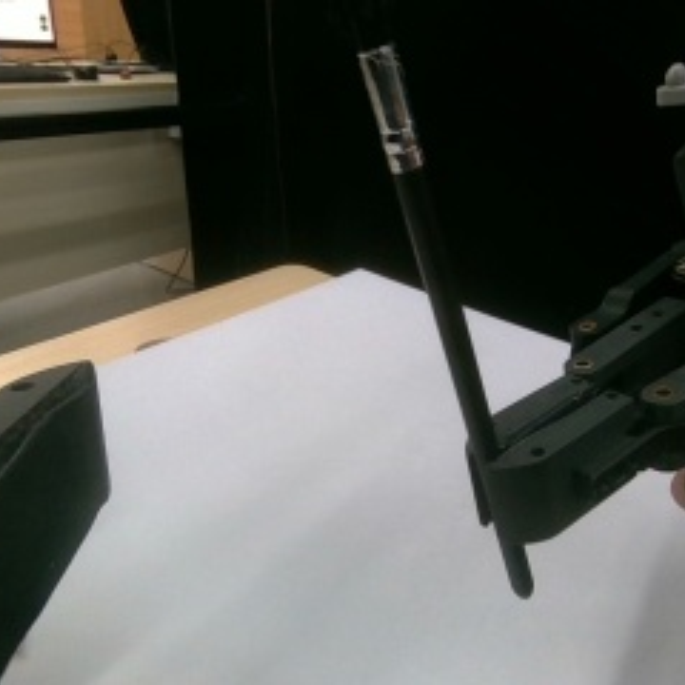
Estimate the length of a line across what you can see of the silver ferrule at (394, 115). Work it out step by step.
Actual size ≈ 2.0 cm
Endpoints: (375, 48), (410, 169)
Size in the image = √((410 − 375)² + (169 − 48)²) = 126 px
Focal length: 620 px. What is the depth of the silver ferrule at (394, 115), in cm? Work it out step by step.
Depth = focal length × actual size / size in the image = 620 × 2.0 / 126 = 9.8 cm
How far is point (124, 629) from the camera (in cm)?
26.8
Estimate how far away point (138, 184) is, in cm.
171.1
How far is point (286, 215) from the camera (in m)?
1.584
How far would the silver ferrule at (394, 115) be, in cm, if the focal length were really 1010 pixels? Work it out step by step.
Depth = focal length × actual size / size in the image = 1010 × 2.0 / 126 = 16.0 cm
